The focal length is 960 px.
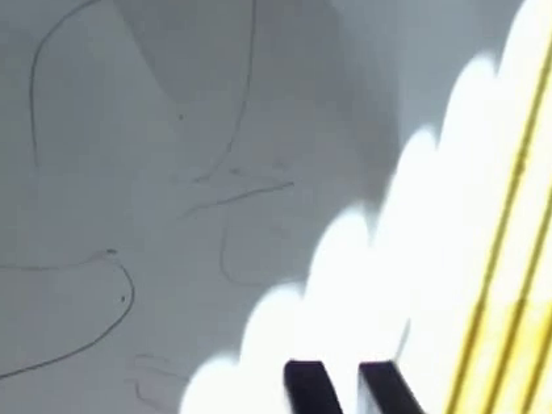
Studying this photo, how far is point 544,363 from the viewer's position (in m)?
0.32

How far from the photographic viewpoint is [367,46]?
25.2cm

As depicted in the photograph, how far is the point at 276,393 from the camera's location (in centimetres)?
28.0

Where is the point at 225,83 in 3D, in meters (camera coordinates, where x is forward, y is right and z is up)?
(0.239, -0.013, 0.030)

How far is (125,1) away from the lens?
221 millimetres

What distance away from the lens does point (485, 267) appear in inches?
11.68

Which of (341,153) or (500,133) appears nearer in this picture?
(341,153)

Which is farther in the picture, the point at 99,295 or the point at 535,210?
the point at 535,210

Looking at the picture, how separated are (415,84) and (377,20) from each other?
0.02 meters

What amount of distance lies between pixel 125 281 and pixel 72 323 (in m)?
0.02

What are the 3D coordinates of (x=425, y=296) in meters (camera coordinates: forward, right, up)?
(0.290, 0.044, -0.027)

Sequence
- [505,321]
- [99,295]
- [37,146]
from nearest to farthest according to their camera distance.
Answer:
[37,146], [99,295], [505,321]

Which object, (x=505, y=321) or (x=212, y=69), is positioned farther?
(x=505, y=321)

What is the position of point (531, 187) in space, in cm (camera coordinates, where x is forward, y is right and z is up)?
(29.3, 7.4, 0.5)

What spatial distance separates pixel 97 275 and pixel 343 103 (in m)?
0.08

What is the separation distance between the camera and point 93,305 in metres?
0.24

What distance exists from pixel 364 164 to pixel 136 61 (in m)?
0.07

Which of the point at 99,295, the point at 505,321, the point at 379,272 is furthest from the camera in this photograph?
the point at 505,321

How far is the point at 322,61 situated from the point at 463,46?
0.134 ft

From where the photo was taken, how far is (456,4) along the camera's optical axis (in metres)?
0.26

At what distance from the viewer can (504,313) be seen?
30.7cm

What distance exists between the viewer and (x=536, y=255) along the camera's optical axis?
0.30m
